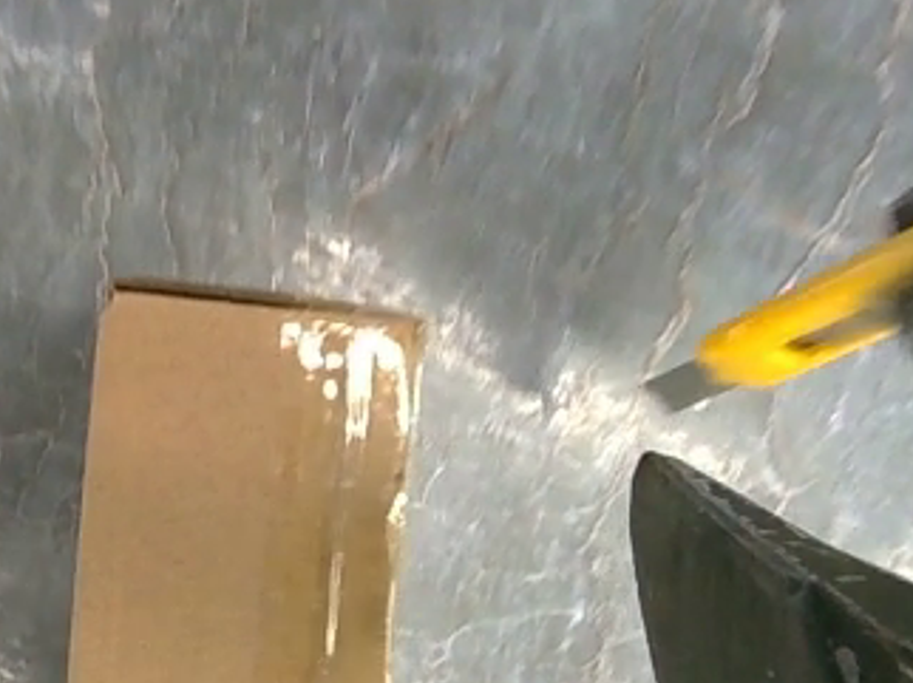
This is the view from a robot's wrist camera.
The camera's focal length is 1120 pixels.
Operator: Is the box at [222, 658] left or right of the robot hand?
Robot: Left
